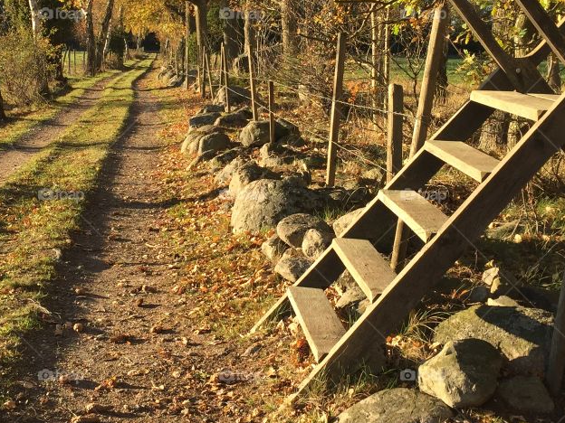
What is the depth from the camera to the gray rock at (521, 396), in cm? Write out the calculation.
Edges: (496, 396), (551, 396)
Physical size parallel to the image plane ≈ 32.6 cm
Size in pixels = 551 - 496 = 55 px
Focal length ≈ 770 px
Depth = focal length × physical size / size in pixels = 770 × 32.6 / 55 = 456.4 cm
